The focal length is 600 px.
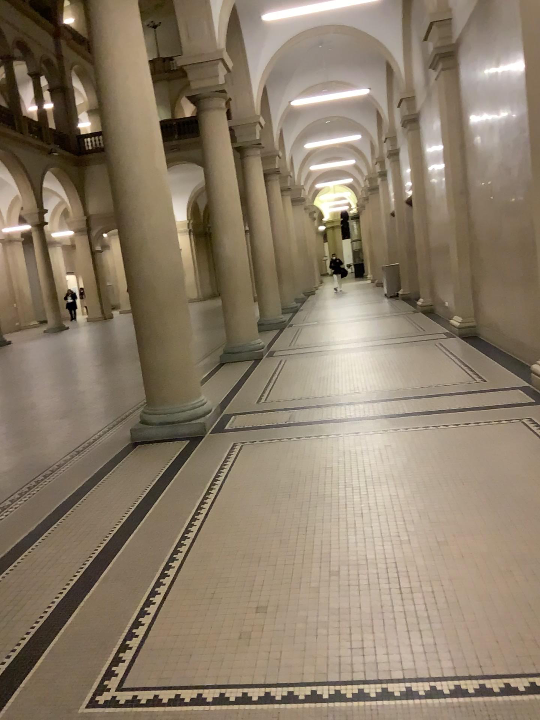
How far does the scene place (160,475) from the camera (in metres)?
4.38

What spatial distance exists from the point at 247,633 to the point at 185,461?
2.33 m

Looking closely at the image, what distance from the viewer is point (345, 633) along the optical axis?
2.32m

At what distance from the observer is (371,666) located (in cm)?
212

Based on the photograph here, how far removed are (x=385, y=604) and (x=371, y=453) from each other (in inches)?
75.5

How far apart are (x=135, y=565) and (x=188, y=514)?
60cm

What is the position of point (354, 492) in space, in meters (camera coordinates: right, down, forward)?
(0.53, 0.86, 3.68)

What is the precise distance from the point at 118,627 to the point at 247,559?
0.71 m

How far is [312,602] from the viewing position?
256 centimetres

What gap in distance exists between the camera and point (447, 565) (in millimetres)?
2709

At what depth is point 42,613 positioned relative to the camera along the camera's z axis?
272cm

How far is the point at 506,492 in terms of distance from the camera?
341 cm

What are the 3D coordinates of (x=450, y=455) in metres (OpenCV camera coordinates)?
(1.24, 0.71, 4.10)

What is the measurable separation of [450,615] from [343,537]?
84 cm

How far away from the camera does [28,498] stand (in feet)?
14.0

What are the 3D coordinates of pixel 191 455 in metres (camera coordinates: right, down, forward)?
(-0.61, 0.82, 4.75)

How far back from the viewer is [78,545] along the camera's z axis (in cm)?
339
